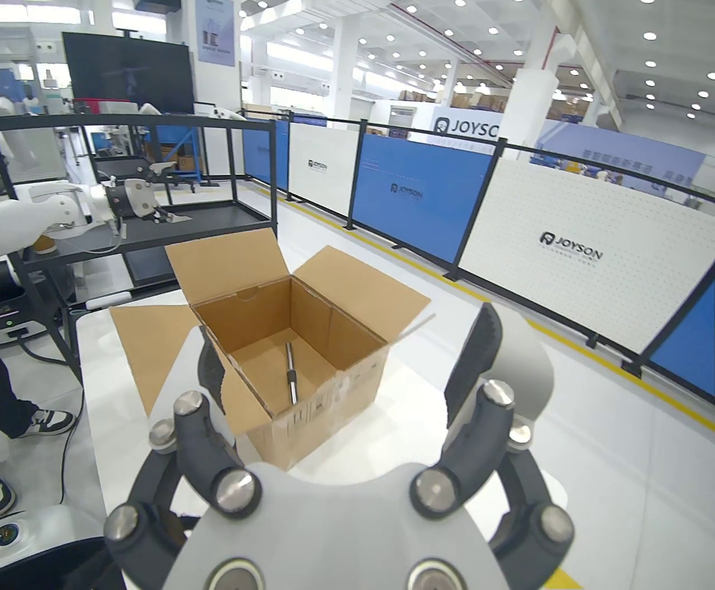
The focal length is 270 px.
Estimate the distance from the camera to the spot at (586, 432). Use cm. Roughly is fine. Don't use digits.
One hundred twenty-nine centimetres.

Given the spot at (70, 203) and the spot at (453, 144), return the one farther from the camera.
The spot at (453, 144).

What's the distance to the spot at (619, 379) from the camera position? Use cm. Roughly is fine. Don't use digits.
One hundred sixty-three centimetres.

